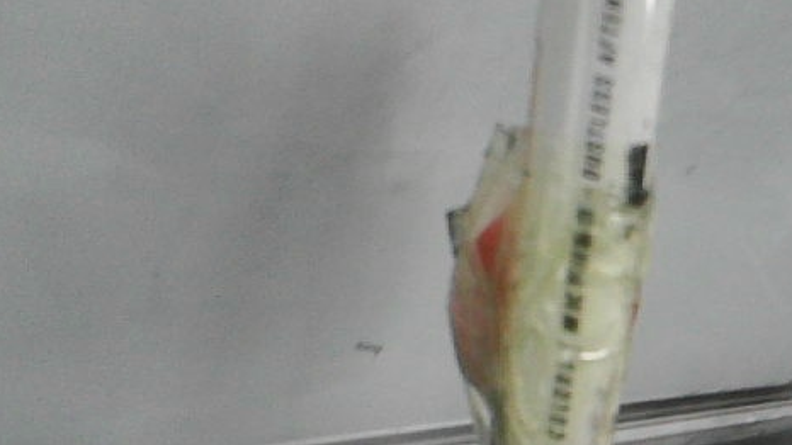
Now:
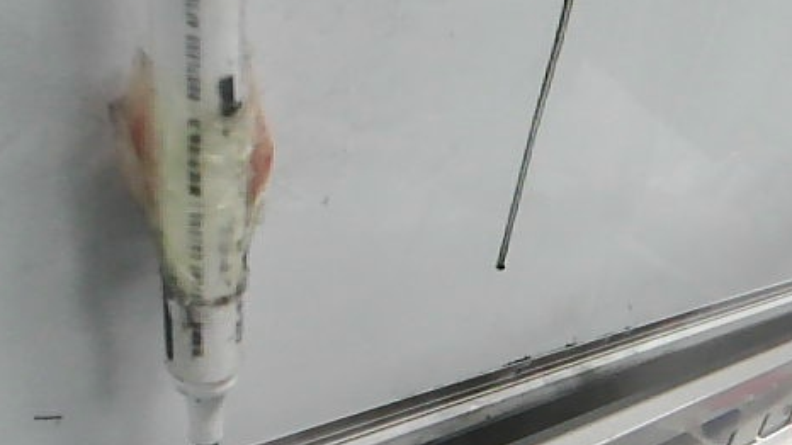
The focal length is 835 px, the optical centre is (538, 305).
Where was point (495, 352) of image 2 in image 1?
[787, 365]
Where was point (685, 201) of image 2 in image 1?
out of view
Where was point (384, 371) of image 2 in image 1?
[678, 363]
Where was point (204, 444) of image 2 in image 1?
hidden
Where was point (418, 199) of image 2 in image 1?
[779, 184]
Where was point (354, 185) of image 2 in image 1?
[723, 158]
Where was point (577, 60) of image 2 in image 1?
out of view
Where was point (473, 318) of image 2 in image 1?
[781, 325]
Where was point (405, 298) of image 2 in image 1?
[726, 290]
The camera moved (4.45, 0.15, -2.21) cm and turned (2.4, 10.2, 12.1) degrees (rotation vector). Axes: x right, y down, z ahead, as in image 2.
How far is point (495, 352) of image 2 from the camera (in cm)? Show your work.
In image 1: (787, 365)
Lens distortion: small
Corrected for the turn = (787, 365) rotated by (-2.4, -10.2, -12.1) degrees = (643, 361)
Shift in x = 643 - 495 = 148 px
Pixels from centre = 643 - 538 = 105 px
Depth = (focal length * move right - pixels from centre * move ahead) / shift = (835 * 4.45 - 105 * (-2.21)) / 148 = (3715.75 - (-232.05)) / 148 = 3947.8 / 148 = 26.7 cm
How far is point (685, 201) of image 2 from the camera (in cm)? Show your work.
In image 1: out of view, so can't triangulate
Depth by eye ~ 30.3 cm
